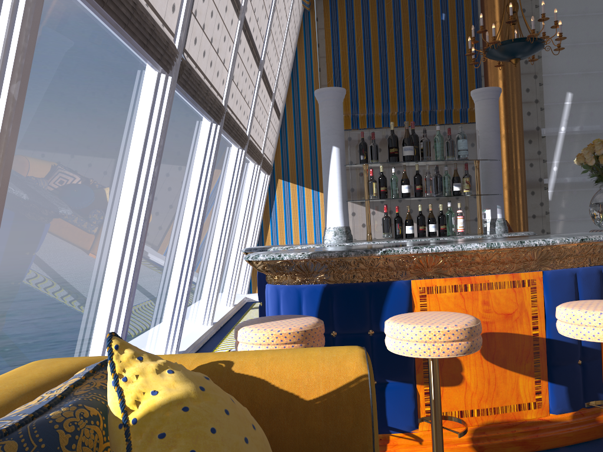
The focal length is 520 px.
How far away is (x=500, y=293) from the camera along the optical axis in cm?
262

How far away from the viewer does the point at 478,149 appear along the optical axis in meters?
4.05

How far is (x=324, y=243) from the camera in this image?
3834mm

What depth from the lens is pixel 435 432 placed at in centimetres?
215

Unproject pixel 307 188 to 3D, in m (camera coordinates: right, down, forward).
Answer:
(-0.10, -0.76, 9.20)

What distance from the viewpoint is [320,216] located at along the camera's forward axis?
362 inches

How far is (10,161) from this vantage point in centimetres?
174

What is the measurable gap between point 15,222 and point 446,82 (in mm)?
17569

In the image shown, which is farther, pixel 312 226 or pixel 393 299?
pixel 312 226

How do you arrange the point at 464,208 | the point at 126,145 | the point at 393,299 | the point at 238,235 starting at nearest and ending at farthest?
the point at 393,299 < the point at 464,208 < the point at 238,235 < the point at 126,145

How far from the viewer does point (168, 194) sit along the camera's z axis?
23443 mm

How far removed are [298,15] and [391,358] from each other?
7.65m

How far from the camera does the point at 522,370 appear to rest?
2.64 meters

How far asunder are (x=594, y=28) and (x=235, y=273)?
736 centimetres

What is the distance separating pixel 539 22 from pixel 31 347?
2031 centimetres

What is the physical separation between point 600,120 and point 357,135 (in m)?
6.97

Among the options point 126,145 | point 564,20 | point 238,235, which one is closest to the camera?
point 238,235

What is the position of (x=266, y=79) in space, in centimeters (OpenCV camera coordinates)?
(-61, -200, 684)

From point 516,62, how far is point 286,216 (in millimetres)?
4592

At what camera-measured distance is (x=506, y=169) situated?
24.2 feet

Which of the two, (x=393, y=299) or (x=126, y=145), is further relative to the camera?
(x=126, y=145)

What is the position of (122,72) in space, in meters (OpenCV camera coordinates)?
(-8.43, -7.06, 23.11)

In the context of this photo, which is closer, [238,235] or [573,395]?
[573,395]
